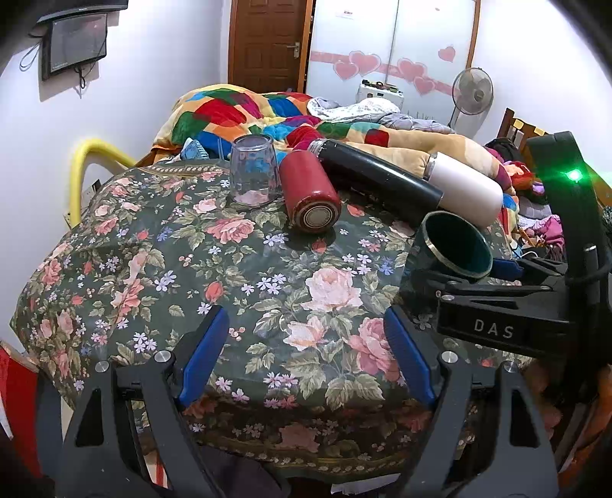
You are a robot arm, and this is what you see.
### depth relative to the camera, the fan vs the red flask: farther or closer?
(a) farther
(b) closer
a

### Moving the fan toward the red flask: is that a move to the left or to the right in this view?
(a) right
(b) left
b

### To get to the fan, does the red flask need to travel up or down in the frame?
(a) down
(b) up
b

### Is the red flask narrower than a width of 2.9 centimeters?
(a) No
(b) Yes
a

